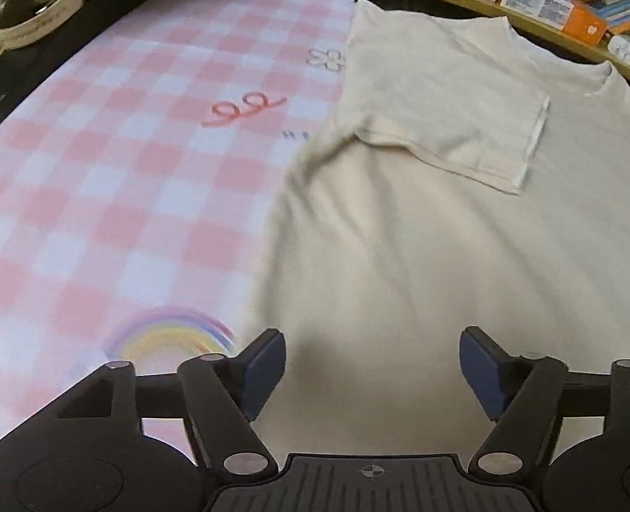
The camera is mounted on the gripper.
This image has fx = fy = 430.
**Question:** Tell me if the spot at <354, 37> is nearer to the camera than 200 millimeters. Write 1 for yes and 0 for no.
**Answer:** 0

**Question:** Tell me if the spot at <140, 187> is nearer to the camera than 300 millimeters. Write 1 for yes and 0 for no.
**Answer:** 1

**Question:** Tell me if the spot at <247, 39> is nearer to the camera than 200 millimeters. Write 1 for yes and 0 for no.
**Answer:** 0

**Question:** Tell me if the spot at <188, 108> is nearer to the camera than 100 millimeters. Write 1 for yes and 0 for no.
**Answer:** 0

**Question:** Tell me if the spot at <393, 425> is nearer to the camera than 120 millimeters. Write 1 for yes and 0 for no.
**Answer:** 0

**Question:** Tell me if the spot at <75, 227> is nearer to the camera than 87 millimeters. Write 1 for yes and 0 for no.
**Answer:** 0

